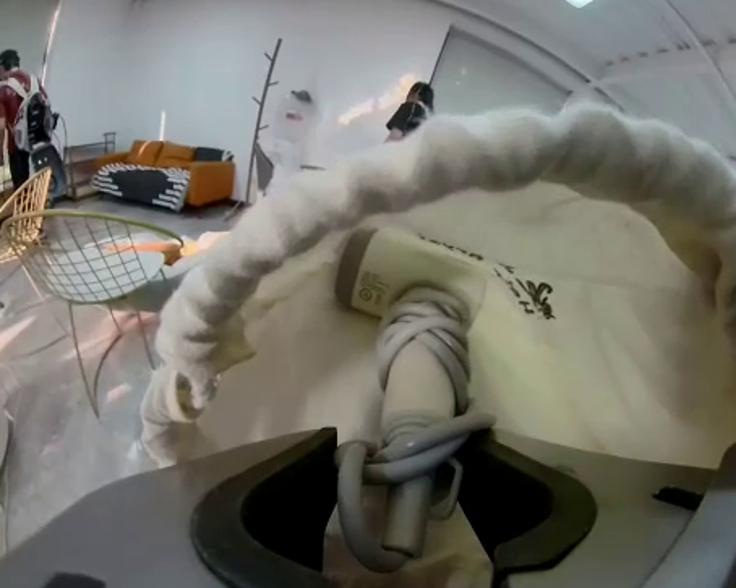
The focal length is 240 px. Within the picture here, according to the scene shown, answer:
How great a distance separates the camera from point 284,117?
2126mm

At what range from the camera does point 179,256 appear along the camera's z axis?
1.07 m

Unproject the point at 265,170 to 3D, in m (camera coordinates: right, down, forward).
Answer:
(-0.690, -0.819, 1.513)

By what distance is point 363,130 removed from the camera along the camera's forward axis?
234.7 centimetres

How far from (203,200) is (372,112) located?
1.95 meters

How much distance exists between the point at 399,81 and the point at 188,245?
2.44 meters

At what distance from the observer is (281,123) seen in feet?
7.07

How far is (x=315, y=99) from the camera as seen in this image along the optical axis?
2208mm

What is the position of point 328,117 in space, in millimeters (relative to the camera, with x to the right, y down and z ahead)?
(-445, -1850, 2297)

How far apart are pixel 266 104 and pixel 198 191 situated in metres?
1.12

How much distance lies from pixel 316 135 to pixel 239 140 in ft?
3.03

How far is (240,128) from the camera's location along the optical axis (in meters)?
2.38

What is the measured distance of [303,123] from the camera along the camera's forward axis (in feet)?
7.42

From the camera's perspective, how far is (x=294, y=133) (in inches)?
88.76
